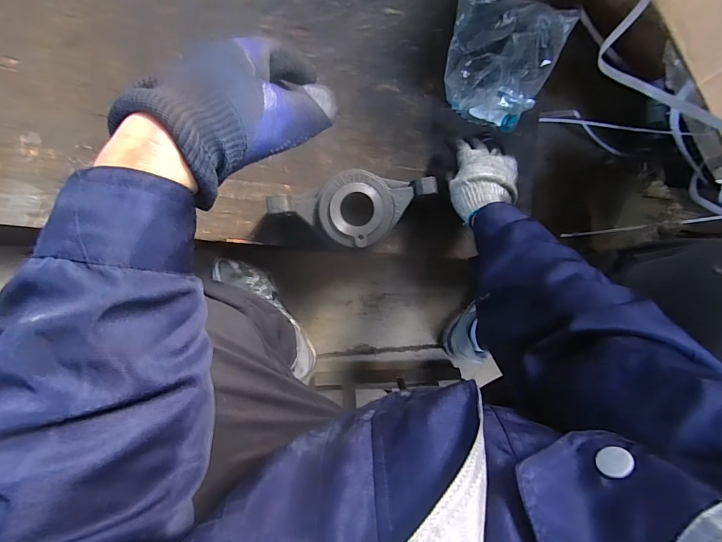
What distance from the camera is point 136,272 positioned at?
0.187 metres

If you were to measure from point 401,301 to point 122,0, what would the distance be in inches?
25.37

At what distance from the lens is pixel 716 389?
18.7 centimetres

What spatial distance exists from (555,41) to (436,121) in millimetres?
207

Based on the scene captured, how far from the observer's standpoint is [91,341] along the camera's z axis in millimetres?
174

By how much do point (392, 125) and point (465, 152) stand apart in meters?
0.141

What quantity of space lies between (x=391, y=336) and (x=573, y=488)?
0.581 m

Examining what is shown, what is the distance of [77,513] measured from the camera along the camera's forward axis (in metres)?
0.187

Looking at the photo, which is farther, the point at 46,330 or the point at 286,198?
the point at 286,198

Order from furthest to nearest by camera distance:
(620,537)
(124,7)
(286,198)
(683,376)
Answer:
(124,7)
(286,198)
(683,376)
(620,537)

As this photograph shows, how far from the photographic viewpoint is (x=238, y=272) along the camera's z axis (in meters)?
0.672

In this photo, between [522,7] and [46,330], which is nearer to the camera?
[46,330]

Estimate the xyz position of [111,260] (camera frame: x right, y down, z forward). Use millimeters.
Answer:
(-115, -5, 182)

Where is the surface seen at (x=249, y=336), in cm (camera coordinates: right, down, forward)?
(-9.8, 5.7, 34.3)

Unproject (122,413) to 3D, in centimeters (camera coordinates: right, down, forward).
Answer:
(-11.6, 6.9, 19.4)

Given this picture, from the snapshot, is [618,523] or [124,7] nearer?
[618,523]

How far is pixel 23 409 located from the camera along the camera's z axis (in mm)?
176

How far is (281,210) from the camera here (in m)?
0.516

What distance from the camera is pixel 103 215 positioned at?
0.599 ft

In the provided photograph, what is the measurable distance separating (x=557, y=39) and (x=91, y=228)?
65.2cm

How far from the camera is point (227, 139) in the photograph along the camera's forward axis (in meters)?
0.210

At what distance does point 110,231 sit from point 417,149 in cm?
50.3

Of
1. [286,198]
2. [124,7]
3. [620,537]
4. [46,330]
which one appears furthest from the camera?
[124,7]
